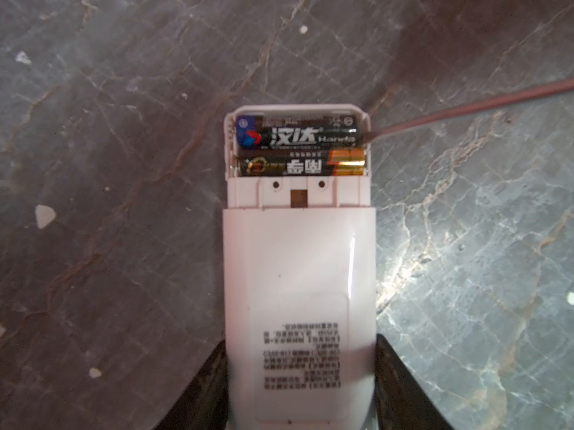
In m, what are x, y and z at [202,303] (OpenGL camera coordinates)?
(-0.034, -0.033, -0.100)

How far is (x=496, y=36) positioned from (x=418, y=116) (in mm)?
43

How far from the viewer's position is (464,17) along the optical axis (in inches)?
3.62

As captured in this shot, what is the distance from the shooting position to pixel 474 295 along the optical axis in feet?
0.308

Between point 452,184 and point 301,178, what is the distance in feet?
0.204

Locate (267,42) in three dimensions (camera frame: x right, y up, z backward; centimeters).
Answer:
(-0.8, 6.4, -9.7)

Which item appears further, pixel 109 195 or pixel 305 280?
pixel 109 195

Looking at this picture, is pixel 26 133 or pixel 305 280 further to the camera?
pixel 26 133

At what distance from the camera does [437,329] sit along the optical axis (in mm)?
95

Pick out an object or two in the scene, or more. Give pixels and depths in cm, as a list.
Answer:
- open remote (299, 278): 8.1 cm

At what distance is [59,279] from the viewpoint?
0.104 meters

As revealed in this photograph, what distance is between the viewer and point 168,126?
0.328ft

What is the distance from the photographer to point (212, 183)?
9.9 cm

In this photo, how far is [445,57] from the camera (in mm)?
93

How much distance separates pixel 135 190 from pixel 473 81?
0.464 ft

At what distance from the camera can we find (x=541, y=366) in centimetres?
9.3
